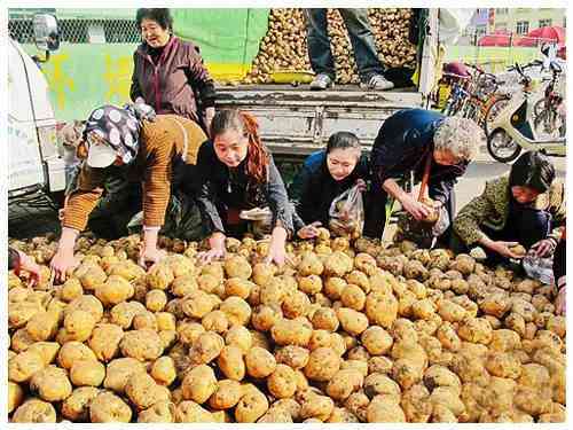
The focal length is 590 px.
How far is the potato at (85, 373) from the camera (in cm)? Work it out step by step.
Opposite edges: (68, 372), (105, 372)
Physical size ~ 14.3 cm
Size in pixels = 105 - 68 = 37 px
Distance from the camera = focal length * physical size / size in pixels = 590 * 14.3 / 37 = 228.0 cm
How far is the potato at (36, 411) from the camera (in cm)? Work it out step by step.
Opposite edges: (12, 414), (56, 414)
Physical size ~ 16.2 cm
Size in pixels = 56 - 12 = 44 px
Distance from the camera = focal length * physical size / size in pixels = 590 * 16.2 / 44 = 217.2 cm
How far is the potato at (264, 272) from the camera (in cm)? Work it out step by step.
Opposite edges: (252, 269), (276, 269)
Physical size ~ 11.7 cm
Size in pixels = 276 - 252 = 24 px
Distance from the camera = focal length * physical size / size in pixels = 590 * 11.7 / 24 = 287.6 cm
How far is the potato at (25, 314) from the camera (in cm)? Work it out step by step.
Opposite edges: (9, 308), (43, 308)
Physical size ~ 14.7 cm
Size in pixels = 43 - 9 = 34 px
Distance from the camera = focal length * physical size / size in pixels = 590 * 14.7 / 34 = 255.1 cm
